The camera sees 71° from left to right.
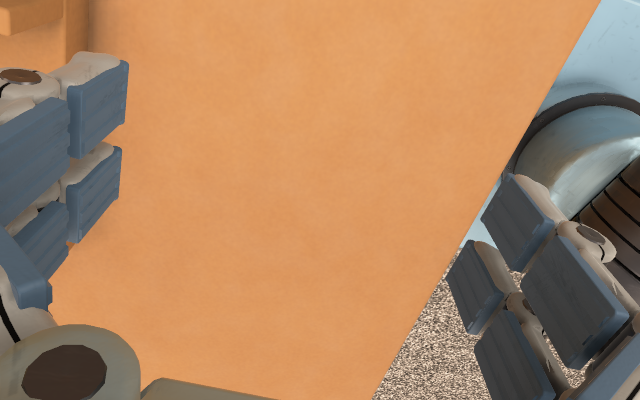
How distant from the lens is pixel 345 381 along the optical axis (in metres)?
0.717

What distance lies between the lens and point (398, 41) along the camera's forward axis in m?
0.446

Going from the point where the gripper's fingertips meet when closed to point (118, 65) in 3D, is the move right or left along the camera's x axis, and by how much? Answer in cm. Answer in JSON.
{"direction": "left", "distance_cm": 5.2}

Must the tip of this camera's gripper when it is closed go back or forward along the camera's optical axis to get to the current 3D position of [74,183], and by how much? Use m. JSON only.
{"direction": "back", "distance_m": 0.029}

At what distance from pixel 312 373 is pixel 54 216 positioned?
659mm

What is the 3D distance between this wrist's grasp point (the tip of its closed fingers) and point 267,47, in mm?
339

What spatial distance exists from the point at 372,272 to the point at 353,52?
0.289 meters

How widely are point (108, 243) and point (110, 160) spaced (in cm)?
49.5

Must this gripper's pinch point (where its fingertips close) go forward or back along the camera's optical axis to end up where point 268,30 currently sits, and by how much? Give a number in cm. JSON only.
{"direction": "forward", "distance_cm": 29.3}

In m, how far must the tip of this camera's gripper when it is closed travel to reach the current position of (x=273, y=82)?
0.344

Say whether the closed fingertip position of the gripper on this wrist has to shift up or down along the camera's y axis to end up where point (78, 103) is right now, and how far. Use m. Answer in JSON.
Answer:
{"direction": "up", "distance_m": 0.018}

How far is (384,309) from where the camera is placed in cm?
63.5

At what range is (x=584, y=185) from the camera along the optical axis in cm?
48.1

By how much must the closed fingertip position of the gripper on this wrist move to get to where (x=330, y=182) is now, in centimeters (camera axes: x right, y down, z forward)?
(1.6, -1.5, 38.1)

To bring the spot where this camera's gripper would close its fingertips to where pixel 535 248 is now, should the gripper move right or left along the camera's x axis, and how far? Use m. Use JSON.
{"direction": "right", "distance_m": 0.065}

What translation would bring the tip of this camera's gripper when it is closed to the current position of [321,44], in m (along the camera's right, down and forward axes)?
(0.005, -0.150, 0.300)

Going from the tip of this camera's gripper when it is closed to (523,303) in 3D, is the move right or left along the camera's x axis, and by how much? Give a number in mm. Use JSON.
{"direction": "right", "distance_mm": 65}

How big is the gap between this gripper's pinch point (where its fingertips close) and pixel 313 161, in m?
0.369

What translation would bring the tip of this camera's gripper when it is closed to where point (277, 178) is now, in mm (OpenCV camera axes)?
(-46, -20, 379)

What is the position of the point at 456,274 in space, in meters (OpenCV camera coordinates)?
(0.049, 0.027, 0.161)
